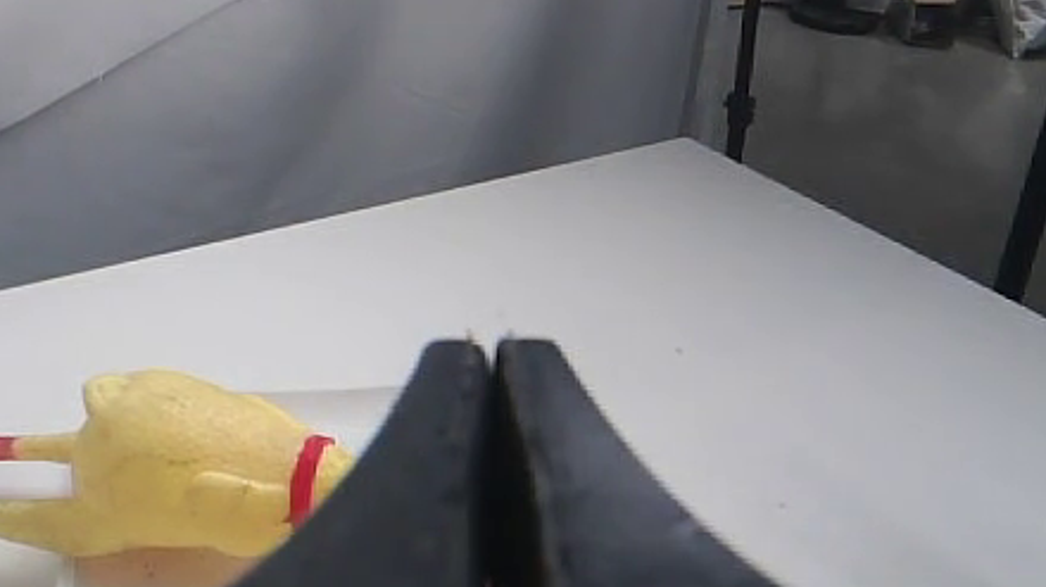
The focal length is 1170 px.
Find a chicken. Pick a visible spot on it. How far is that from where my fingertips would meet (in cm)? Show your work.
Where the fingertips would meet: pixel (497, 473), depth: about 12.0 cm
Chicken: pixel (186, 462), depth: about 55.7 cm
Ahead = object depth - fingertip depth = 55.7 - 12.0 = 43.7 cm
Right of the fingertips: about -14.1 cm
Down from the fingertips: about 11.0 cm
Distance = sqrt(ahead^2 + right^2 + down^2) = sqrt(43.7^2 + (-14.1)^2 + 11.0^2) = 47.2 cm
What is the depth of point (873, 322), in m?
0.886
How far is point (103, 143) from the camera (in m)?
1.080
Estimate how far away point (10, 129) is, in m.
1.020
